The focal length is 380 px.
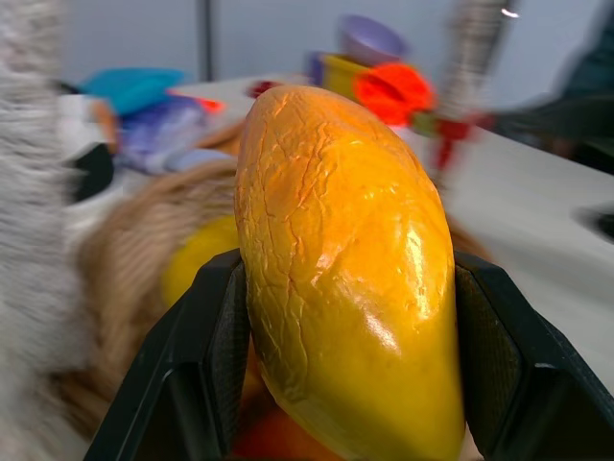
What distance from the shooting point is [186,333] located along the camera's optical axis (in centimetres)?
6.4

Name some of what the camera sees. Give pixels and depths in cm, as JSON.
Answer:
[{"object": "mango", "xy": [344, 258], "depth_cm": 6.8}]

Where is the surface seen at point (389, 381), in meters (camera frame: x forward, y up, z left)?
(0.065, -0.026, -0.014)

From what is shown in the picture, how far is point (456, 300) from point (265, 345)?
0.041 m

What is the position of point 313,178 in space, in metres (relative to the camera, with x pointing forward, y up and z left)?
(0.075, 0.011, -0.001)

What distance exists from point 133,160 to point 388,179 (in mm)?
363

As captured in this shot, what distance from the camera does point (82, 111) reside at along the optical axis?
0.912ft

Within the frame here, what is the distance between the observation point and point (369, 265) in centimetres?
6.9

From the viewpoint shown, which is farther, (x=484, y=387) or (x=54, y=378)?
(x=54, y=378)

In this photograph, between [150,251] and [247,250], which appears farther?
[150,251]

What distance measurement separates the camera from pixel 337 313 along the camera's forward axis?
0.066m

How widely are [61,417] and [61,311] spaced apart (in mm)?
29

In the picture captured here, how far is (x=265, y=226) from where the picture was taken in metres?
0.077

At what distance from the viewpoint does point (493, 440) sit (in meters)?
0.064

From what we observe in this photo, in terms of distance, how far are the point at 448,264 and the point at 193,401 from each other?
0.054 m

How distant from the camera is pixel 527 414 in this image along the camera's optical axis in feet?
0.202

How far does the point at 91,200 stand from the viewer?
0.278 metres

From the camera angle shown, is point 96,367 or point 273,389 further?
point 96,367
